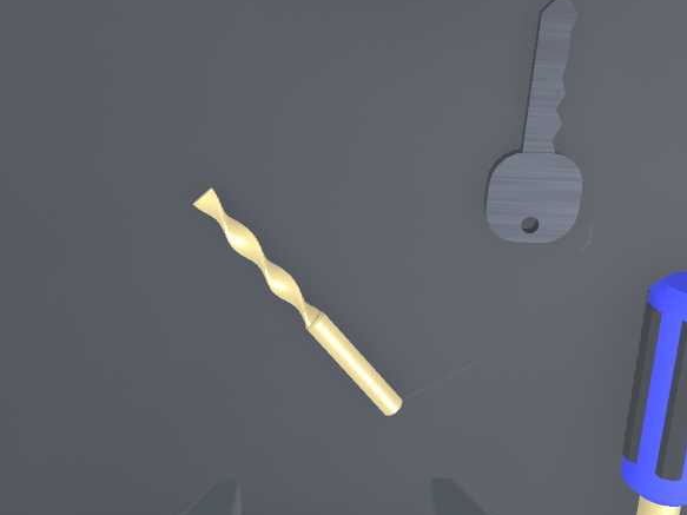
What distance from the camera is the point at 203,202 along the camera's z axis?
0.178 metres

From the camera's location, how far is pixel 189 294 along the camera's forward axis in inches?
7.51

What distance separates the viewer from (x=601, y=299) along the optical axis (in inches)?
7.61

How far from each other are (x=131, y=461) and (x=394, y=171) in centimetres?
10.0

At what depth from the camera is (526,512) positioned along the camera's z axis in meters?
0.215

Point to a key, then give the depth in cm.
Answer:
(536, 164), 17.8 cm

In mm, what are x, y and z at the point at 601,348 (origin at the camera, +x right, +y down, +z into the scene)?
(62, 22, 198)

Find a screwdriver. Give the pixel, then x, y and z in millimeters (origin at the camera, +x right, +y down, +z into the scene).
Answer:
(681, 397), at (74, 31, 179)

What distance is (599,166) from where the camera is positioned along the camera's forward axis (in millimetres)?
181

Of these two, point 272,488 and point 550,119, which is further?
point 272,488

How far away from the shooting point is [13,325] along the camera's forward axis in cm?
19.3

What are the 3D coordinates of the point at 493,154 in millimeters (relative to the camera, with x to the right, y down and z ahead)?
(33, -22, 180)

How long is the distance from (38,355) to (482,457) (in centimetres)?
11.3

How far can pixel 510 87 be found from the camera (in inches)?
6.87

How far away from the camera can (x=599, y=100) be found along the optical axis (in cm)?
17.6

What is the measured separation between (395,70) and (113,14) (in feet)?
0.194
